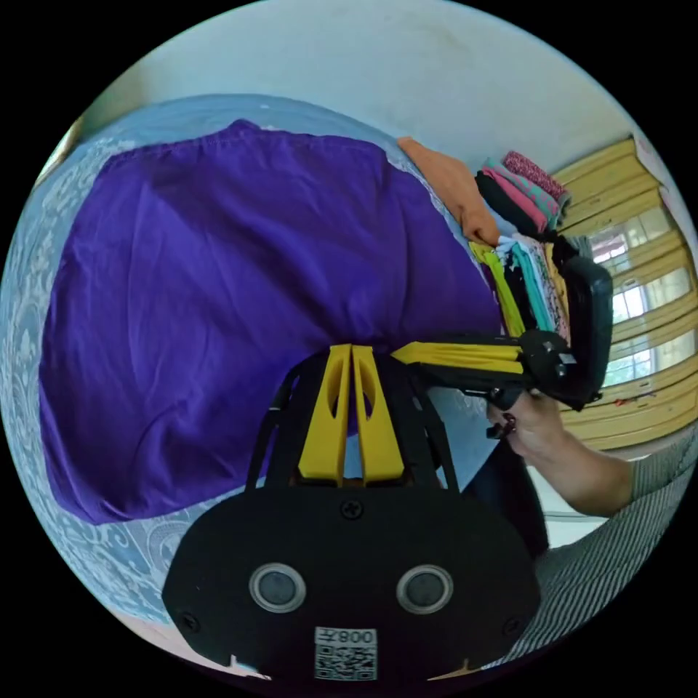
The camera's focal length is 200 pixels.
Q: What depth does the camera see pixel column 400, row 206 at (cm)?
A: about 33.0 cm
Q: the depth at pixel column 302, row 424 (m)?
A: about 0.078 m
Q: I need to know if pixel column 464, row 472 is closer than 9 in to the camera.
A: no
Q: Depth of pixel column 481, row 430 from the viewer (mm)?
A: about 352 mm
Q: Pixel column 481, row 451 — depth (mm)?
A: about 344 mm
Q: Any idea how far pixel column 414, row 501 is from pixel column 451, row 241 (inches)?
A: about 20.6 in
